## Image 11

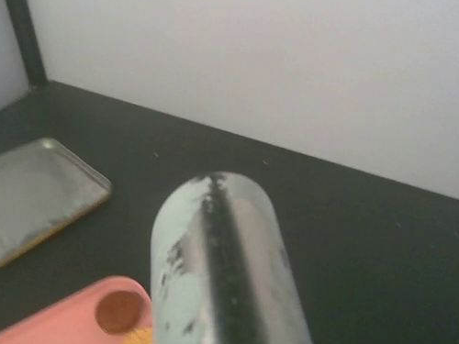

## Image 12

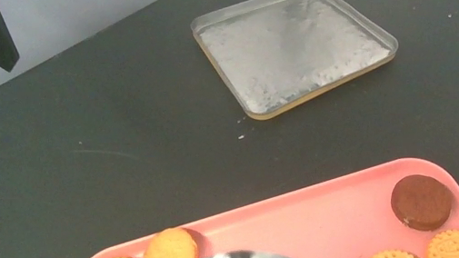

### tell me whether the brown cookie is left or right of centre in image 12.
right

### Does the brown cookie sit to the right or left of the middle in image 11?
left

